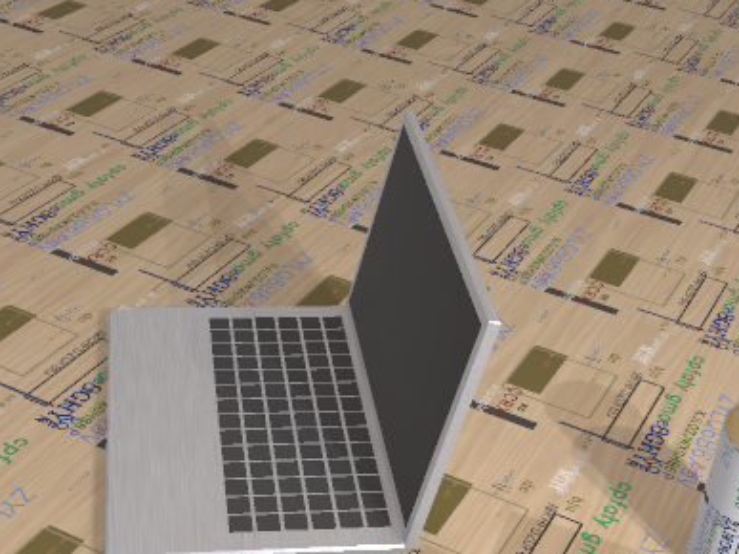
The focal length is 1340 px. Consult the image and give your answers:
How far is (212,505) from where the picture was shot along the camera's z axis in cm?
91.9

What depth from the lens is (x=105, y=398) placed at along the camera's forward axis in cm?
103.3

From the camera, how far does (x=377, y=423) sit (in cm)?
100.7

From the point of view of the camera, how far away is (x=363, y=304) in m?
1.094

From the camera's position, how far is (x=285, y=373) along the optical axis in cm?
106.0
